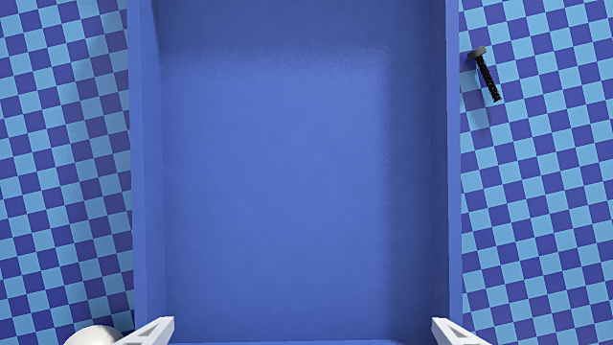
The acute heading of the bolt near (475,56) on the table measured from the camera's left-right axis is 65°.
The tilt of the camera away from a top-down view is 1°.
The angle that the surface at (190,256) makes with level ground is 0°.
